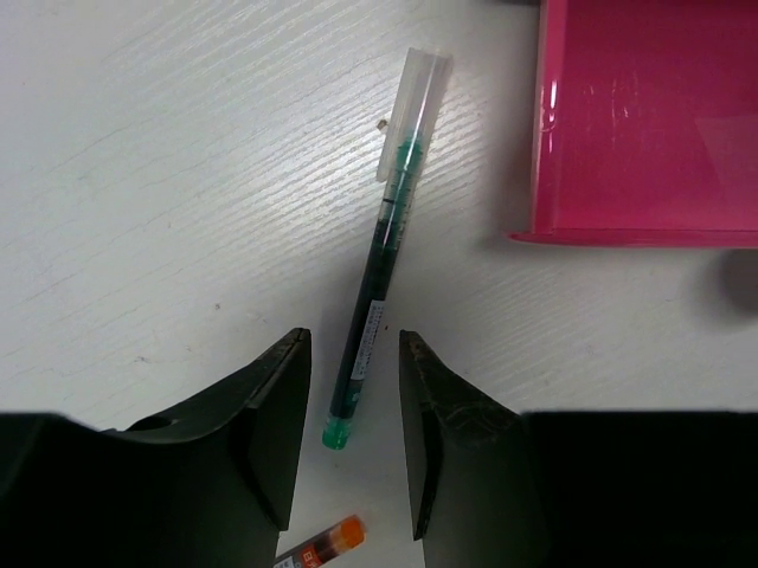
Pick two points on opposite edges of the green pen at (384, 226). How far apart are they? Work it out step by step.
Actual size ≈ 14.3 cm
Edge pixels: (326, 445), (431, 53)
Apparent size = sqrt((431 - 326)^2 + (445 - 53)^2) = 406 px
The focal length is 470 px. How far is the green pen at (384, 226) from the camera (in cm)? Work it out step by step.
Distance from the camera = focal length * actual size / apparent size = 470 * 14.3 / 406 = 16.6 cm
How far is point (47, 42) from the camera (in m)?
0.16
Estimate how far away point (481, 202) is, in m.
0.16
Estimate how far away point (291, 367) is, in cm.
12.1
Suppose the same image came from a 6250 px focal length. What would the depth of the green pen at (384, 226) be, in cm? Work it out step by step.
Distance from the camera = focal length * actual size / apparent size = 6250 * 14.3 / 406 = 220.1 cm
